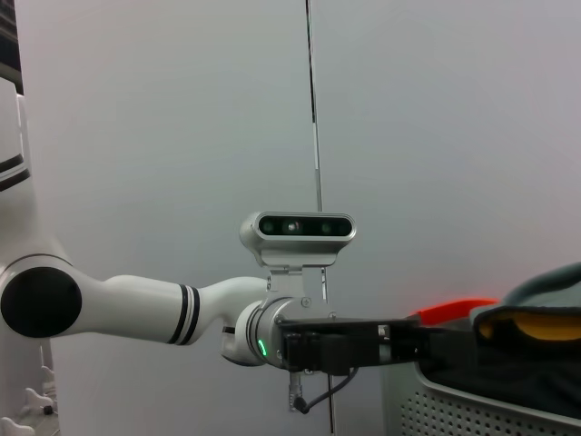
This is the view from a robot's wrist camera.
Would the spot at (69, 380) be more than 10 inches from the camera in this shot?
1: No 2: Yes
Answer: 2: Yes
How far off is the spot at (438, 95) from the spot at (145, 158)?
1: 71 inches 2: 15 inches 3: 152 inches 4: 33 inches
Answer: 2: 15 inches
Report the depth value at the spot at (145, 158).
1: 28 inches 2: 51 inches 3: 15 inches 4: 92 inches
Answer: 1: 28 inches
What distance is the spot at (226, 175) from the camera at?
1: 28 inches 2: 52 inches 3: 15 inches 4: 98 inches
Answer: 1: 28 inches
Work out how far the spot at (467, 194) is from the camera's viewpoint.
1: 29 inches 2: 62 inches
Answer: 1: 29 inches
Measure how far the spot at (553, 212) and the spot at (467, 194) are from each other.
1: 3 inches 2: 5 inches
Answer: 2: 5 inches
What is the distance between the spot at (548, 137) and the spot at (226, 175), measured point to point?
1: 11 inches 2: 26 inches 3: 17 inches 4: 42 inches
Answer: 3: 17 inches
